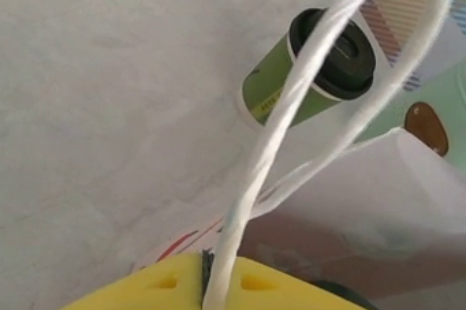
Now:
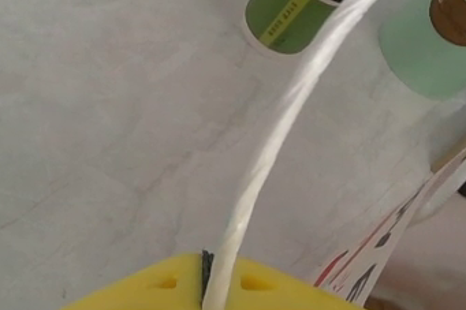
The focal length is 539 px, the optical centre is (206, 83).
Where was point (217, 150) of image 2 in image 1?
[195, 204]
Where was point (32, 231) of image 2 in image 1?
[15, 241]
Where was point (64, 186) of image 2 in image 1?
[53, 206]
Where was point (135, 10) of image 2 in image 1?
[146, 60]
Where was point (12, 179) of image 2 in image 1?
[7, 189]
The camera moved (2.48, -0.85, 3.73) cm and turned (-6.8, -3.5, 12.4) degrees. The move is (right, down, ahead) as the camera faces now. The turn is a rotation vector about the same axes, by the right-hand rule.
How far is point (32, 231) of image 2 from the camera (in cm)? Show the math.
In image 1: (15, 241)
Lens distortion: small
Without the rotation = (15, 241) rotated by (6.8, 3.5, -12.4) degrees = (86, 204)
Disparity in x = 86 − 32 = 54 px
Pixels from centre = 86 − 206 = -120 px
Depth = (focal length × move right − pixels from centre × move ahead) / disparity = (539 × 2.48 − (-120) × 3.73) / 54 = (1336.72 − (-447.6)) / 54 = 1784.32 / 54 = 33.0 cm
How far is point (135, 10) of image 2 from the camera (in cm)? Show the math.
In image 1: (146, 60)
Lens distortion: small
Without the rotation = (146, 60) rotated by (6.8, 3.5, -12.4) degrees = (168, 6)
Disparity in x = 168 − 135 = 33 px
Pixels from centre = 168 − 206 = -38 px
Depth = (focal length × move right − pixels from centre × move ahead) / disparity = (539 × 2.48 − (-38) × 3.73) / 33 = (1336.72 − (-141.74)) / 33 = 1478.46 / 33 = 44.8 cm
